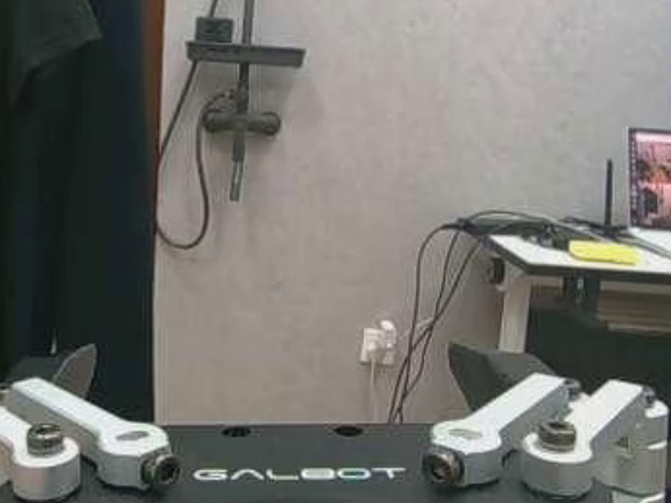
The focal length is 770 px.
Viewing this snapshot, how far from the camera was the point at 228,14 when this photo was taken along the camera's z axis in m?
1.79

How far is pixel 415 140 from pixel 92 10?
1333mm

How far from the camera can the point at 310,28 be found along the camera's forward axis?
182.5cm

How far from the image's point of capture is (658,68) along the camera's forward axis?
1932mm

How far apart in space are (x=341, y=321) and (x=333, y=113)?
0.53 m

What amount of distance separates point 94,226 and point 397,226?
1322 mm

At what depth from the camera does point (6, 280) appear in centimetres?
67.3

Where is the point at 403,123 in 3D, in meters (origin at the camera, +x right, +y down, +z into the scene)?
(0.163, -0.315, 1.895)

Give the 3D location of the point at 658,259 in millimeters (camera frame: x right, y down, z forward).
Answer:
(626, 11, 1597)

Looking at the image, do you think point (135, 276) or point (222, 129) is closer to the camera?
point (135, 276)

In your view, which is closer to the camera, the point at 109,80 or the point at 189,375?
the point at 109,80

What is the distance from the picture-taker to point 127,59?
2.162 feet

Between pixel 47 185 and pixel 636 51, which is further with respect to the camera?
pixel 636 51

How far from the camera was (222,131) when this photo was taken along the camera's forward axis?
5.995ft

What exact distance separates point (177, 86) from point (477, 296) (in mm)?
907

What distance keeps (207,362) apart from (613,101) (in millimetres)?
1195

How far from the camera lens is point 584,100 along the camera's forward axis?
192.9 cm

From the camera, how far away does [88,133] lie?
0.66 m

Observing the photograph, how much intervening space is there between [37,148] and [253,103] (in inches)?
48.14

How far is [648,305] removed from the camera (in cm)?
157.5

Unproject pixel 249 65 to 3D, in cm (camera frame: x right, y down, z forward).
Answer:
(-20.7, -45.2, 182.0)
